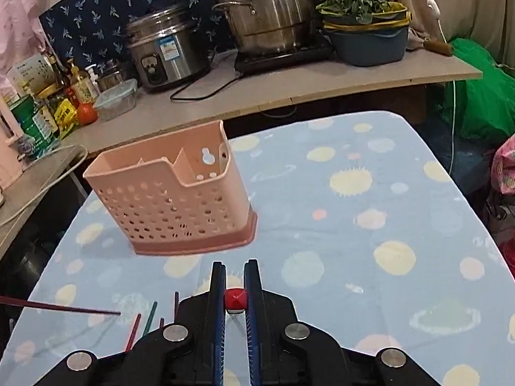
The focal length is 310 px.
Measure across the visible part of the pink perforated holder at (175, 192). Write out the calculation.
Physical size ~ 15.8 cm
Edges: (153, 138), (187, 253)
Size in the image = sqrt((187 - 153)**2 + (253 - 138)**2) = 120 px
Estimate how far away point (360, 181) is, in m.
0.41
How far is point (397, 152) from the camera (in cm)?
43.5
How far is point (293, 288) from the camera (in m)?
0.31
